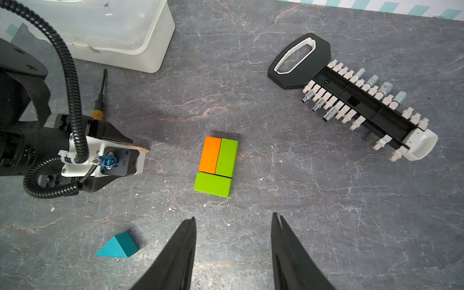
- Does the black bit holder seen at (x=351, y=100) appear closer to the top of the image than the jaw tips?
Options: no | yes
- yes
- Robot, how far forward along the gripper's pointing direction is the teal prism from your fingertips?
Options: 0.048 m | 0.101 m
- 0.101 m
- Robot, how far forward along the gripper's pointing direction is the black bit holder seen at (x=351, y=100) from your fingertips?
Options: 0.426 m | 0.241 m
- 0.241 m
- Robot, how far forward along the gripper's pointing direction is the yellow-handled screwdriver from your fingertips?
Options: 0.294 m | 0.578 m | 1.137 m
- 0.294 m
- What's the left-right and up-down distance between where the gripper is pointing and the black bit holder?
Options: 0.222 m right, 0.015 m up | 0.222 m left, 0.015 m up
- 0.222 m right, 0.015 m up
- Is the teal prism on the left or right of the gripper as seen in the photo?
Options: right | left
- left
